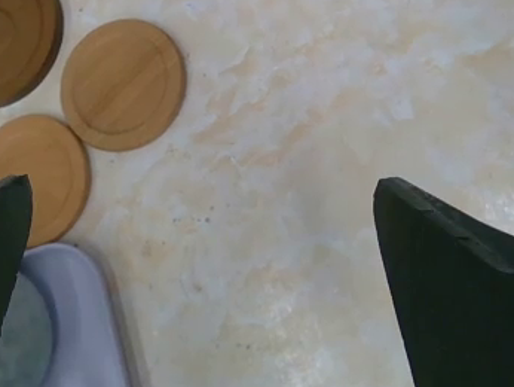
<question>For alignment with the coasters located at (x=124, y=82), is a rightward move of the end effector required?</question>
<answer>nope</answer>
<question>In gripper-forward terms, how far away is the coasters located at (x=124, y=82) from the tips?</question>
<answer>18.1 centimeters in the pointing direction.</answer>
